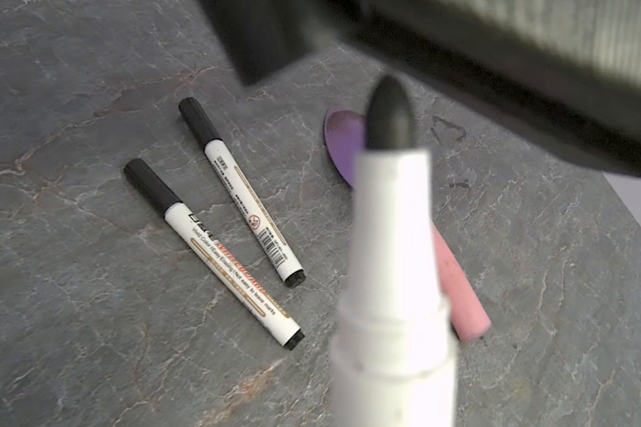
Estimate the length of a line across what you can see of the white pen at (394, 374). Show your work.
Physical size ≈ 1.3 cm
Edge pixels: (331, 372), (455, 376)
Apparent size = √((455 − 331)² + (376 − 372)²) = 124 px
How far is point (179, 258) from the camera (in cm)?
26.2
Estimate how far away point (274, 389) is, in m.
0.256
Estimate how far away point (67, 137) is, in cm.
26.0
